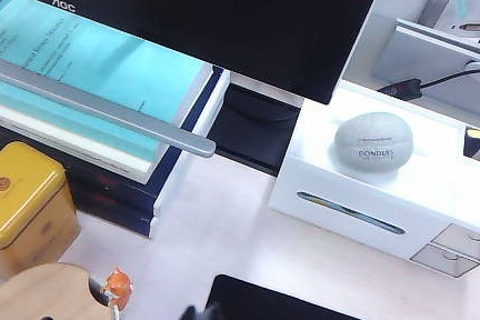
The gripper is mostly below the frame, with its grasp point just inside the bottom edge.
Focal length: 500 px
[request] how far the yellow tin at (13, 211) from gripper fingers
[reply] Roughly 14.4 inches
